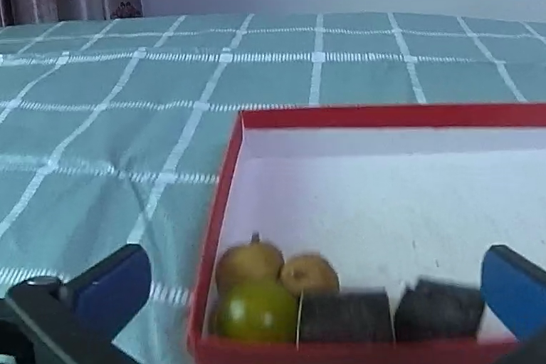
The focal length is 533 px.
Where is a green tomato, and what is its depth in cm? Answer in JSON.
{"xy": [257, 309], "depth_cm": 18.5}
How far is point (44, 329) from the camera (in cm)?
7.5
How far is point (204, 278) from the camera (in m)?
0.203
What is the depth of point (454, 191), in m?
0.302
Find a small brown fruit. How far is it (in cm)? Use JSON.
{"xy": [308, 274], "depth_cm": 21.0}
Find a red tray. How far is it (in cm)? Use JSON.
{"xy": [346, 362], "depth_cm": 16.9}
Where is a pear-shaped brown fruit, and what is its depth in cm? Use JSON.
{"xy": [249, 263], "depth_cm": 21.4}
